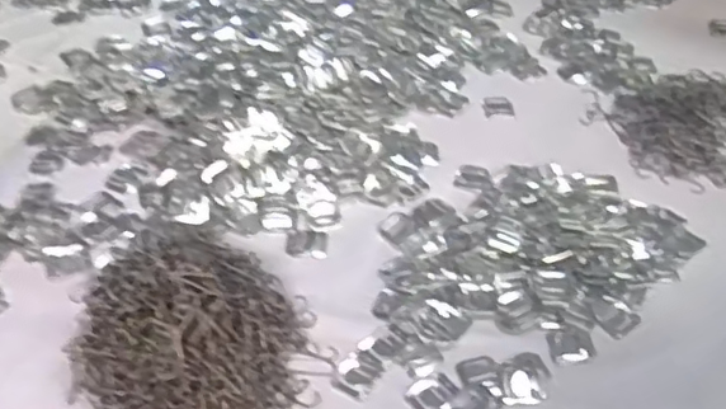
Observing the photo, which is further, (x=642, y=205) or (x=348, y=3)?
(x=348, y=3)

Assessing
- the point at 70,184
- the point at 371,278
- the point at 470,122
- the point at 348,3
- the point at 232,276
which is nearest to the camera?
the point at 232,276

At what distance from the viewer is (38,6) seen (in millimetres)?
950

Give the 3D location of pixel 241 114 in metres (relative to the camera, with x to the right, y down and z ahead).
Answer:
(-0.117, -0.086, 0.755)

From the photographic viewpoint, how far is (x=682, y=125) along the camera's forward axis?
792mm

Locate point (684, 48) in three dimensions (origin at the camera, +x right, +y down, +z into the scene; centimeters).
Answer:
(37.9, -18.2, 90.4)

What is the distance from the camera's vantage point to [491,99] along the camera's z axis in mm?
837

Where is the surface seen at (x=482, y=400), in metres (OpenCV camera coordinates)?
(0.089, 0.145, 0.565)

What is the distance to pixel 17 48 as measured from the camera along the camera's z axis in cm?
89.2

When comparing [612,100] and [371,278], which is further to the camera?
[612,100]

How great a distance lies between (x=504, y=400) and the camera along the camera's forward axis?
22.35 inches

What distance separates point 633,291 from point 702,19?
48.7cm

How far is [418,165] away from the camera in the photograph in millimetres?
750

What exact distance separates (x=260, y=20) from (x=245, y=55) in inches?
2.89

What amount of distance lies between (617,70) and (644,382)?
41.5 centimetres

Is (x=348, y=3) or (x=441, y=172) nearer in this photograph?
(x=441, y=172)

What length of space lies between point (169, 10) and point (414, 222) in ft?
1.513

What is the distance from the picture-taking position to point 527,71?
86.9 centimetres

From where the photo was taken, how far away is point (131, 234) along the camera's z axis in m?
0.678

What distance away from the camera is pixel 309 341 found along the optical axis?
605 millimetres

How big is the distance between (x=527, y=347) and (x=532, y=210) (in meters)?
0.137

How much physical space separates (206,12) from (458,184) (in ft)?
1.369

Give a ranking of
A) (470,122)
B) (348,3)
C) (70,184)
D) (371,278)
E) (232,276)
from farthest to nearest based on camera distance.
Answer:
(348,3), (470,122), (70,184), (371,278), (232,276)
